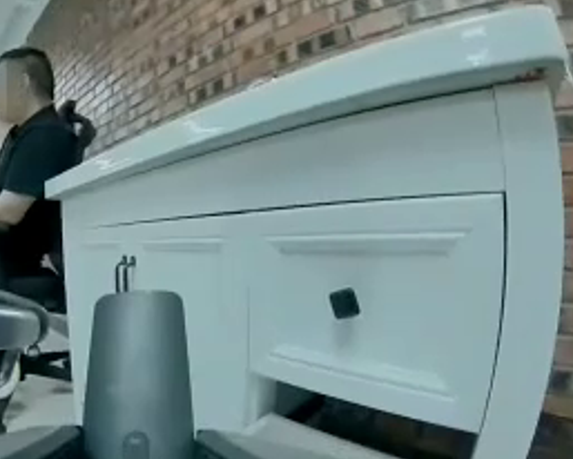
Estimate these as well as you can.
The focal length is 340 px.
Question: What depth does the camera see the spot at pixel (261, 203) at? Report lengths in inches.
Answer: 17.9 in

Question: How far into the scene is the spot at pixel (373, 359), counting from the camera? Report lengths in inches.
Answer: 14.9 in

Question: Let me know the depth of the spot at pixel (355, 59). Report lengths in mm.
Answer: 346 mm

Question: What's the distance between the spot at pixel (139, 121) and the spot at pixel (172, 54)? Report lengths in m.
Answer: 0.332 m

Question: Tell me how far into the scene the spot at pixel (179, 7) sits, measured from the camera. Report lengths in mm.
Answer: 1200 mm

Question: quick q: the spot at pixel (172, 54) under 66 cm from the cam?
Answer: nope

